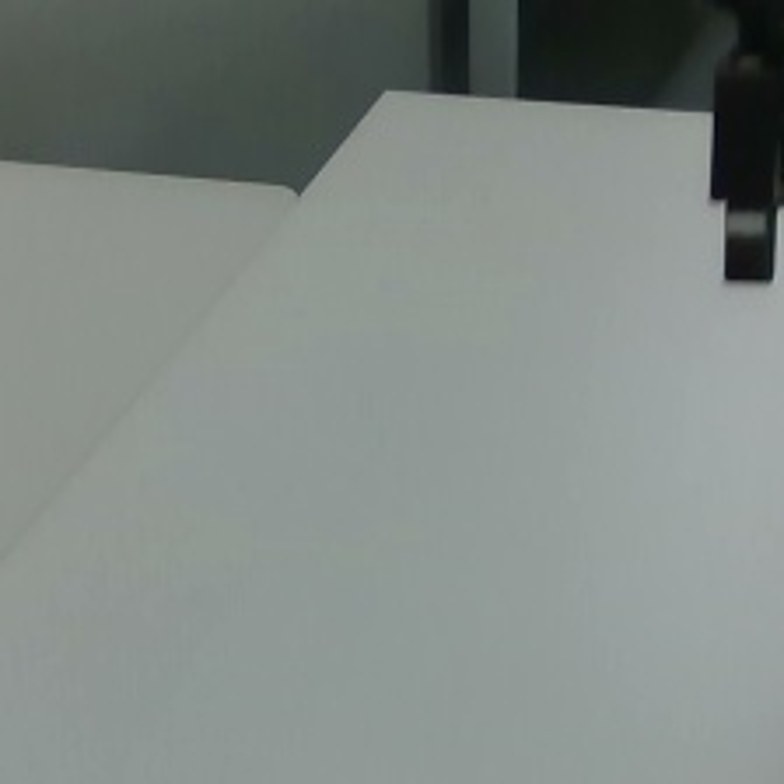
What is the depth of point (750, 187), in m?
0.91
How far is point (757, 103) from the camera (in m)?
0.89
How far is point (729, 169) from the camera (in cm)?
92.7
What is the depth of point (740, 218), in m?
0.93
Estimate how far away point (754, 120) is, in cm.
89.5
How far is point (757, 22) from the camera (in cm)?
90.2
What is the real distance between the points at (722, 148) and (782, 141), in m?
0.04
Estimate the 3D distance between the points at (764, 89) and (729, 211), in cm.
6.7
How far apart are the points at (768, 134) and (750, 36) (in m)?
0.05
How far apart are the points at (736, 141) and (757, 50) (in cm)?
4.5
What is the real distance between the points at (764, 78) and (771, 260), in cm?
9.0
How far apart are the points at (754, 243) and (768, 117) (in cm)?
6.4
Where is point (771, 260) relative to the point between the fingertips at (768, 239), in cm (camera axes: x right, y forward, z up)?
-1.0, -4.7, -1.9
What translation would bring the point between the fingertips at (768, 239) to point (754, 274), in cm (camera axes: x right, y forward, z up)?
-1.7, -4.6, -2.5
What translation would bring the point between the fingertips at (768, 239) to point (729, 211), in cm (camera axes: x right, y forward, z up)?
-2.9, -5.2, 0.2
